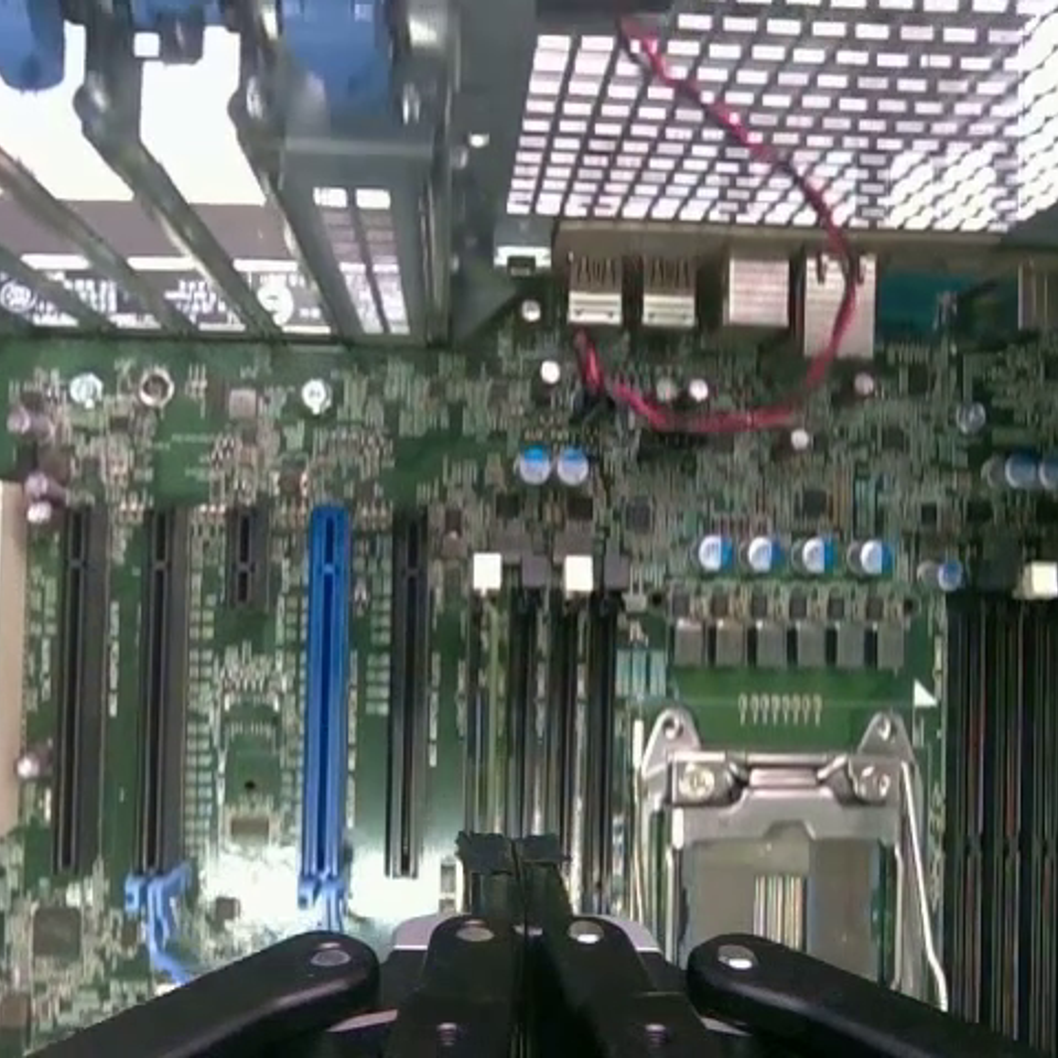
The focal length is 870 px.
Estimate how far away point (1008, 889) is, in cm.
22.4
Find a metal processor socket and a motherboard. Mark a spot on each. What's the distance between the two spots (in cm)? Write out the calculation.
Metal processor socket: at (792, 849), depth ≈ 22.2 cm
Motherboard: at (258, 622), depth ≈ 22.3 cm
Gap across the image ≈ 14.9 cm
Depth gap = 22.3 − 22.2 = 0.1 cm
Straight-line distance = √(gap across the image² + depth gap²) = √(14.9² + 0.1²) = 14.9 cm
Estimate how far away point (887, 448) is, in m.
0.229
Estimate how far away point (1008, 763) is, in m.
0.224
